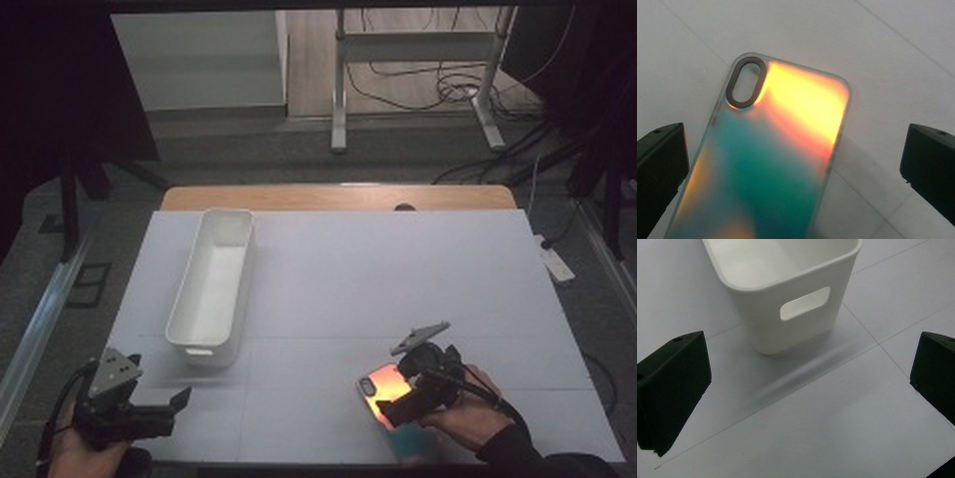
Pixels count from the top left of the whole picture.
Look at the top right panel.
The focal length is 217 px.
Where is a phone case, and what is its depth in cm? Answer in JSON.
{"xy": [772, 164], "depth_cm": 12.8}
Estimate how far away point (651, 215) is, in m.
0.067
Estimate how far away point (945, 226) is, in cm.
11.8
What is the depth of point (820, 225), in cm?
12.2
